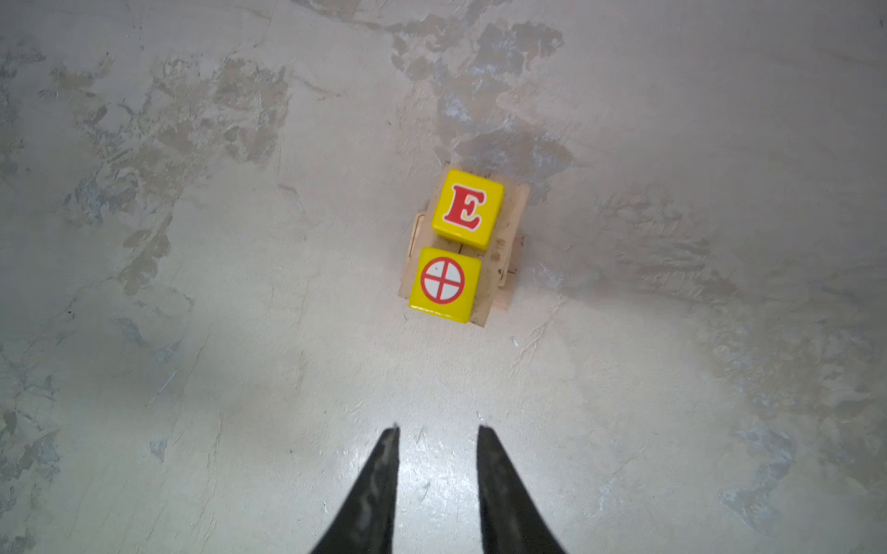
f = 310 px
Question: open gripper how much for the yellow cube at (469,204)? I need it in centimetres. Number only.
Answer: 2.8

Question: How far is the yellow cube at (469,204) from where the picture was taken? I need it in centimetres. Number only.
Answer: 14.9

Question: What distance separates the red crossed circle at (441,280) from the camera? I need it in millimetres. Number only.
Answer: 148

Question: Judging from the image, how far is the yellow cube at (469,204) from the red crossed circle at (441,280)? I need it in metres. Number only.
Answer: 0.036

